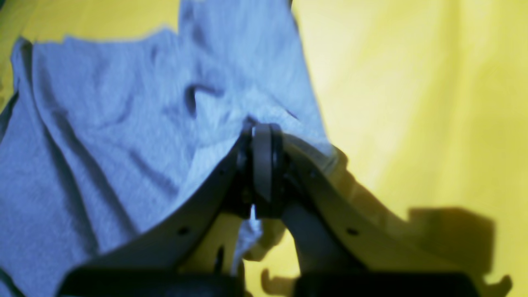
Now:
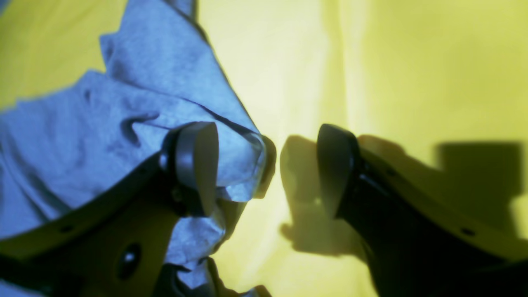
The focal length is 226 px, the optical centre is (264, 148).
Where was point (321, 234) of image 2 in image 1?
hidden
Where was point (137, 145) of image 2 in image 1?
[194, 115]
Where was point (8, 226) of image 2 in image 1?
[16, 161]
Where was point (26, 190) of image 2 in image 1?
[50, 129]
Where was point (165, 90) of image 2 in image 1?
[239, 70]
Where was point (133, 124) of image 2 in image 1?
[197, 92]
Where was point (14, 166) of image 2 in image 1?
[43, 101]
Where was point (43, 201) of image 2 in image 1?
[66, 145]
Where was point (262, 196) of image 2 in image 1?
hidden
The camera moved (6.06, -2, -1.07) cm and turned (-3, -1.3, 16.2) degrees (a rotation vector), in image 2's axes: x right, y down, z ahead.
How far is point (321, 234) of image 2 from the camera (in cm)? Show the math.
In image 1: hidden, so can't triangulate
Depth by eye ~ 16.8 cm
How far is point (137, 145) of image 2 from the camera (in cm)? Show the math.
In image 1: (194, 115)
Lens distortion: small
Corrected for the turn = (194, 115) rotated by (3, 1.3, -16.2) degrees = (191, 123)
Disparity in x = 191 - 137 = 54 px
Pixels from centre = 191 - 264 = -73 px
Depth = (focal length * move right - pixels from centre * move ahead) / disparity = (226 * 6.06 - (-73) * (-1.07)) / 54 = (1369.56 - 78.11) / 54 = 1291.45 / 54 = 23.9 cm
